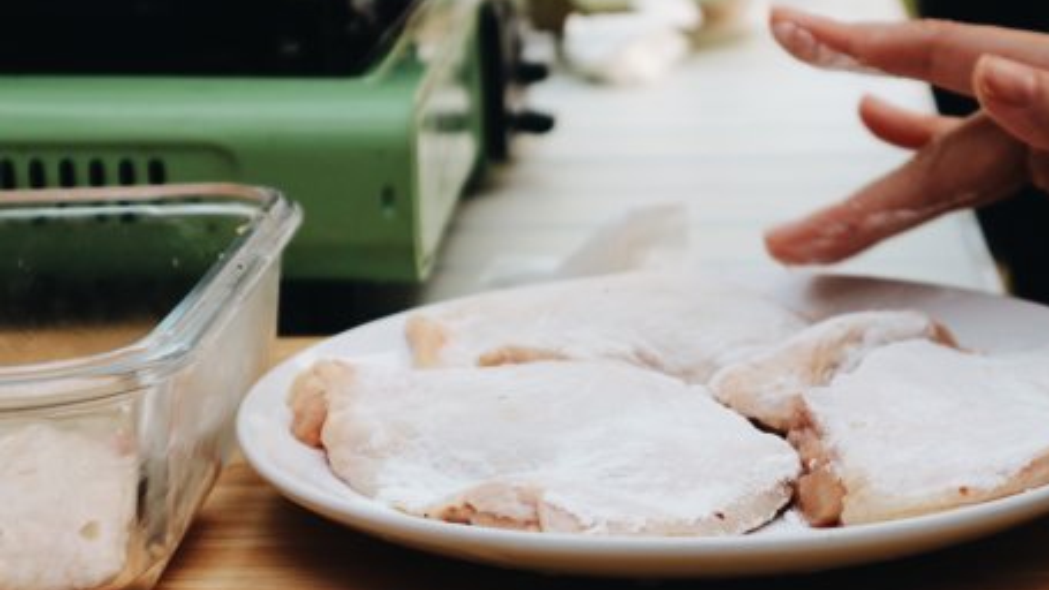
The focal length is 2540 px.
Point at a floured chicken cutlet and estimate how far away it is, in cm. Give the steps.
Location: (545, 445)
Edges: (296, 418), (794, 478)
Size in the image = sqrt((794 - 296)^2 + (478 - 418)^2) = 502 px
True size ≈ 14.6 cm
Depth = focal length * true size / size in the image = 2540 * 14.6 / 502 = 73.9 cm
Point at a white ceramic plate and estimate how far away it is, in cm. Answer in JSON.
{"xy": [702, 551], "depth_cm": 68.5}
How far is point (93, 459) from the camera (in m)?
0.692
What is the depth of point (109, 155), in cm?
97.3
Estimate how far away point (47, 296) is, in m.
0.809
